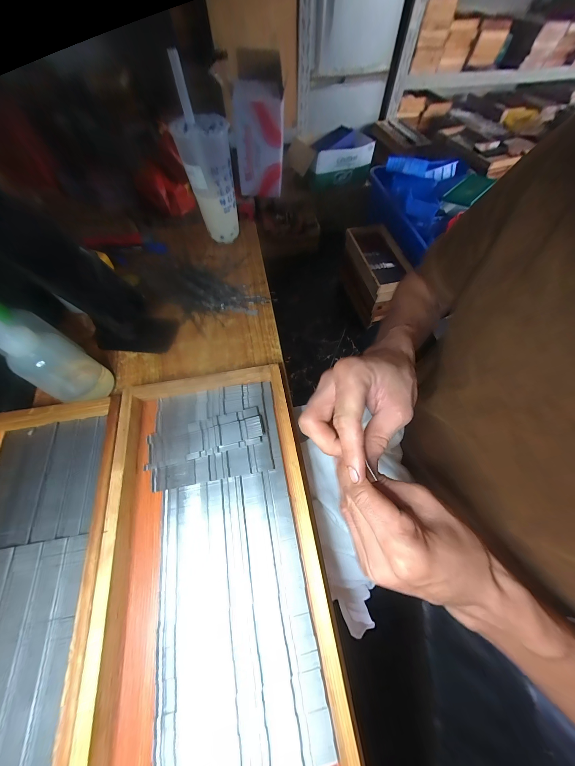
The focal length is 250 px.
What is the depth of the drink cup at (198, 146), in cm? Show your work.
Edges: (169, 48), (239, 234)
Physical span ≈ 36.1 cm
Span in the image = √((239 − 169)² + (234 − 48)²) = 199 px
Depth = focal length × physical span / span in the image = 250 × 36.1 / 199 = 45.4 cm
